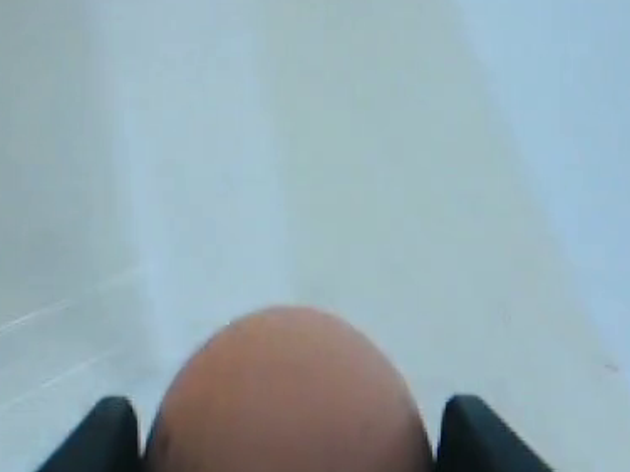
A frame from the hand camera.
From the viewpoint of this shot, is the spot at (37, 128) under 20 inches away? Write 1 for yes and 0 for no. 1
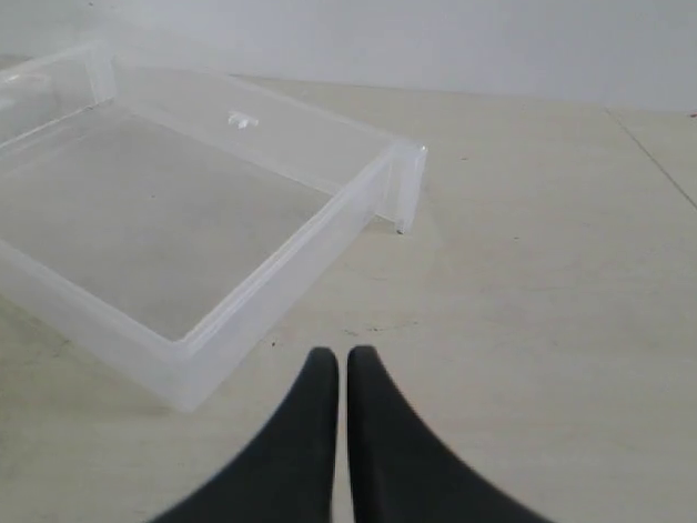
From the viewpoint of this shot, is the spot at (111, 191) under 10 inches away? Write 1 for yes and 0 for no. 0
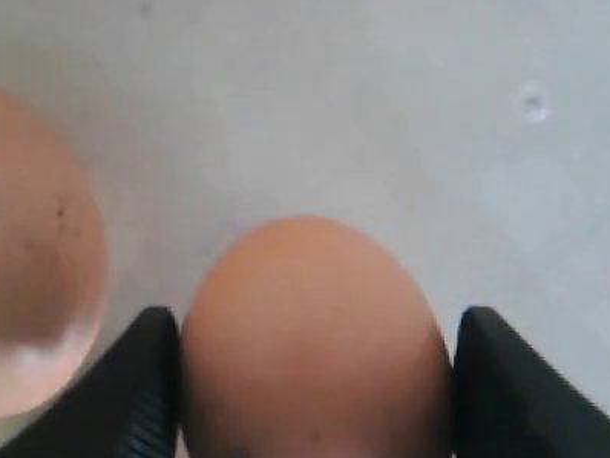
From the viewpoint of this shot, is the spot at (471, 43) under 10 inches away? Write 1 for yes and 0 for no. 1
